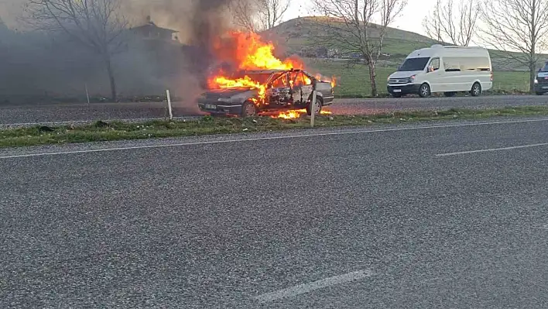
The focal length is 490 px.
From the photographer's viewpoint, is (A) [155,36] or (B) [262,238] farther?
(A) [155,36]

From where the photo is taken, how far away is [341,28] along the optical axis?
88.5 ft

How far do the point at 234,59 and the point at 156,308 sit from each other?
615 inches

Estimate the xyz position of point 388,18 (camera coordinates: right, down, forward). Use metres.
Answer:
(6.26, -7.48, 26.91)

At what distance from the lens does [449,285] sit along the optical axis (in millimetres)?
3367

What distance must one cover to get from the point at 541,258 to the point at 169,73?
20.9 m

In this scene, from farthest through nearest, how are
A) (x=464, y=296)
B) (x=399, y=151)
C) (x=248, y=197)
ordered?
1. (x=399, y=151)
2. (x=248, y=197)
3. (x=464, y=296)

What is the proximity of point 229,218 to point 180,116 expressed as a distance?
34.1 ft

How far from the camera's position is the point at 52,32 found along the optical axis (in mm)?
21500

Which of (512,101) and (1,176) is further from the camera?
(512,101)

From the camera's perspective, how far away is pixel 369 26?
27.4 m

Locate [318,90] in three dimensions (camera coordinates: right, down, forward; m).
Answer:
(1.41, -2.01, 15.52)

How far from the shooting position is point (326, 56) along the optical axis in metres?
31.2

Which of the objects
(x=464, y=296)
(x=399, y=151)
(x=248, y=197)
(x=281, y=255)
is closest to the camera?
(x=464, y=296)

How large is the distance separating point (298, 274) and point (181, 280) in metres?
0.82

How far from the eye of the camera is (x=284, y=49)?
2084cm

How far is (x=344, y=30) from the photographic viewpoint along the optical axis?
26.9 meters

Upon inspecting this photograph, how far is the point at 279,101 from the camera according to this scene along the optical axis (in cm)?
1439

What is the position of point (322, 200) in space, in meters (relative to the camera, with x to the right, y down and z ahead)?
(0.54, 0.51, 5.43)

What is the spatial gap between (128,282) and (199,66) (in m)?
18.0

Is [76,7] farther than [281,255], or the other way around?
[76,7]

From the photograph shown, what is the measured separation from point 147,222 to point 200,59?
17051 millimetres

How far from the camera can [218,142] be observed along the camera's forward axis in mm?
9453
